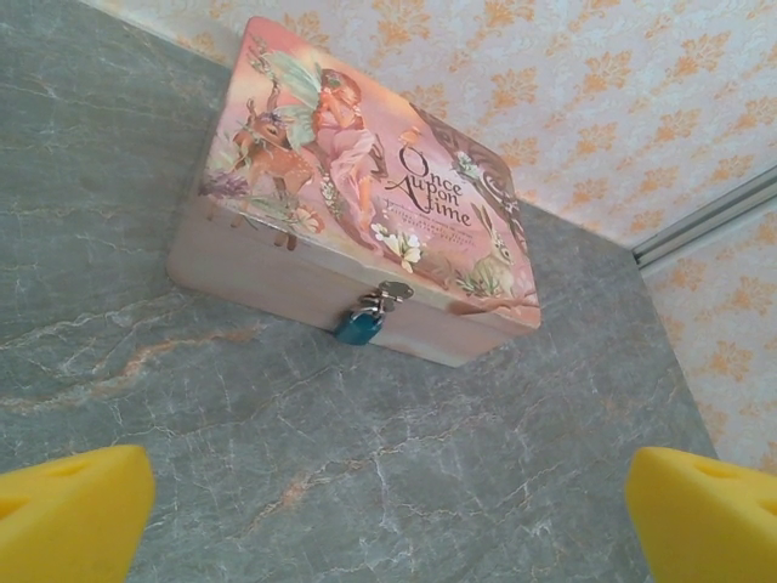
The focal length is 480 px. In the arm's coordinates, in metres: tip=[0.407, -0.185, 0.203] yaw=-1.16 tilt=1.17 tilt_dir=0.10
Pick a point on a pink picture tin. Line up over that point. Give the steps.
Pink picture tin: at (364, 181)
Where the gripper would land: (154, 559)
Error right in the picture: about 0.052 m
Error up in the picture: about 0.207 m
Picture right, in the arm's axes = (cos(yaw), sin(yaw)) = (cos(-1.16), sin(-1.16)) = (0.399, -0.917)
Picture up, in the arm's axes = (-sin(yaw), cos(yaw)) = (0.917, 0.399)
Move = error right * picture right + error up * picture up = 0.052 * (0.399, -0.917) + 0.207 * (0.917, 0.399) = (0.211, 0.035) m
Goal = tip + move = (0.407, -0.185) + (0.211, 0.035) = (0.618, -0.150) m
Length of the move = sqrt(0.211^2 + 0.035^2) = 0.214 m
Lined up before moving (within 0.02 m)? 0.214 >= 0.02, so no
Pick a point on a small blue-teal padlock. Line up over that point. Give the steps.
Small blue-teal padlock: at (359, 324)
Where the gripper would land: (154, 559)
Error right in the picture: about 0.082 m
Error up in the picture: about 0.136 m
Picture right, in the arm's axes = (cos(yaw), sin(yaw)) = (cos(-1.16), sin(-1.16)) = (0.399, -0.917)
Picture up, in the arm's axes = (-sin(yaw), cos(yaw)) = (0.917, 0.399)
Move = error right * picture right + error up * picture up = 0.082 * (0.399, -0.917) + 0.136 * (0.917, 0.399) = (0.157, -0.021) m
Goal = tip + move = (0.407, -0.185) + (0.157, -0.021) = (0.564, -0.206) m
Length of the move = sqrt(0.157^2 + (-0.021)^2) = 0.158 m
Lined up before moving (within 0.02 m)? 0.158 >= 0.02, so no
